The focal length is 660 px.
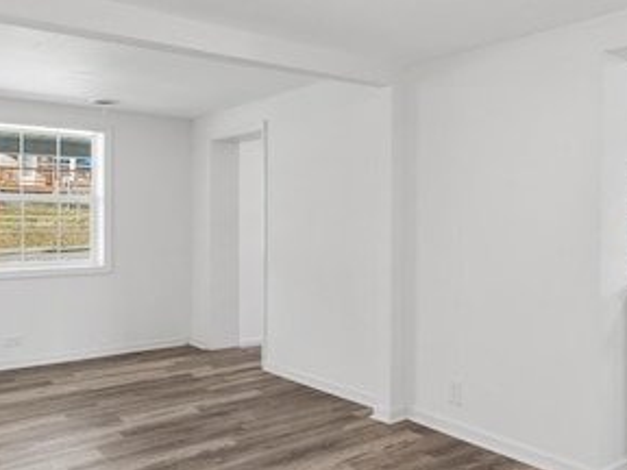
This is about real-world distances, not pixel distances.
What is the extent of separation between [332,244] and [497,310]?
63.0 inches

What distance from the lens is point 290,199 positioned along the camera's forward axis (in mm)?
5328

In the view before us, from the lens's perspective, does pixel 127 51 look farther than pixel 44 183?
No

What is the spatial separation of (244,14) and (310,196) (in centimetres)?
207

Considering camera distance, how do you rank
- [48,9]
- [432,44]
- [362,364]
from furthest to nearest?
[362,364]
[432,44]
[48,9]

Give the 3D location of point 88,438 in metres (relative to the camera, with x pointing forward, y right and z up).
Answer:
(4.10, -1.29, -1.19)

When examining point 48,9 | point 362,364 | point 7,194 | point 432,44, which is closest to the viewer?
point 48,9

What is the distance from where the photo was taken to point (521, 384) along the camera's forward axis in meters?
3.46

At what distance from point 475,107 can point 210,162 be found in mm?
3391

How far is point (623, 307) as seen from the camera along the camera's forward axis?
320cm

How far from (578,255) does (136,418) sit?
9.74ft

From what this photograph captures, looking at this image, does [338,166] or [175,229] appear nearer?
[338,166]

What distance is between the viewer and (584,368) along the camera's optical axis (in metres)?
3.13

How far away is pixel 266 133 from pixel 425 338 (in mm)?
2388

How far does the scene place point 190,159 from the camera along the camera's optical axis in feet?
22.5

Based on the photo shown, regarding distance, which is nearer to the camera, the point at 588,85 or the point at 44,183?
the point at 588,85

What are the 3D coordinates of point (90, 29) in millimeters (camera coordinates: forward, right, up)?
(3045, -963, 911)

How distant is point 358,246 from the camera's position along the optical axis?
4.62 metres

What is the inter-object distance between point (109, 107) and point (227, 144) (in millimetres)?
1085

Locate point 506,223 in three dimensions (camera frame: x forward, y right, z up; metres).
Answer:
(3.54, 1.07, 0.07)

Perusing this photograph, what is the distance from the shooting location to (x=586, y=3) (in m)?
2.83

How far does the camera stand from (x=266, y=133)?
221 inches

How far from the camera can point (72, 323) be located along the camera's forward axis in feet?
20.6
